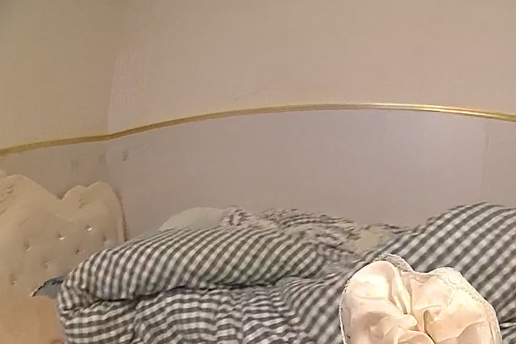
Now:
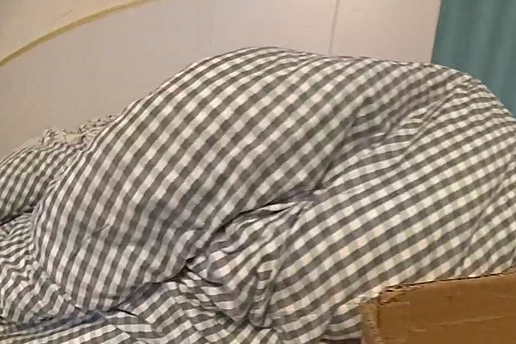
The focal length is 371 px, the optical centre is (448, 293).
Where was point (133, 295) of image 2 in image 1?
out of view
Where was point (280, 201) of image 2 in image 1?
[509, 321]
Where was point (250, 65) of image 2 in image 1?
[489, 223]
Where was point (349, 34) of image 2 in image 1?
[498, 164]
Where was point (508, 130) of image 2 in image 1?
out of view
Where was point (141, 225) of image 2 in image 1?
hidden
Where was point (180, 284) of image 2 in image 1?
out of view
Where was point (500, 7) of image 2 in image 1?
out of view
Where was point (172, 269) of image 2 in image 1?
out of view
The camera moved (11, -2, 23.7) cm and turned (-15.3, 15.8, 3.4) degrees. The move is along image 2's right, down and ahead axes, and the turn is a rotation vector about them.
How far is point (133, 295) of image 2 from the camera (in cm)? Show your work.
Match in image 1: out of view, so can't triangulate
Depth ≈ 30.6 cm
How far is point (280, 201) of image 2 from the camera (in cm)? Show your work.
Match in image 1: (509, 321)
Lens distortion: too large to triangulate
Depth ≈ 34.8 cm
